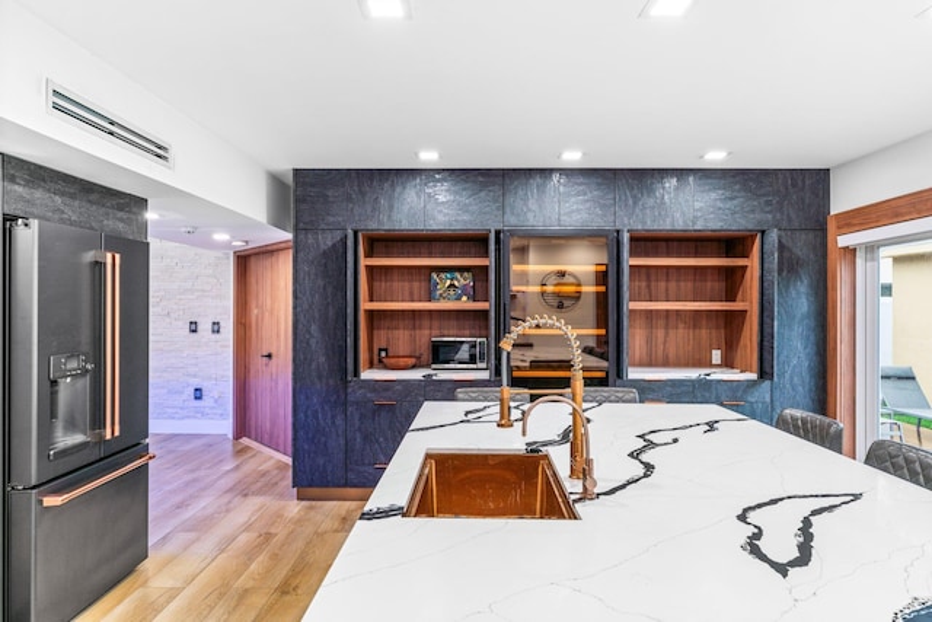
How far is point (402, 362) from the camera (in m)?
4.109
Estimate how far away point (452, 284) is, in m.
4.250
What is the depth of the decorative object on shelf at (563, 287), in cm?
388.3
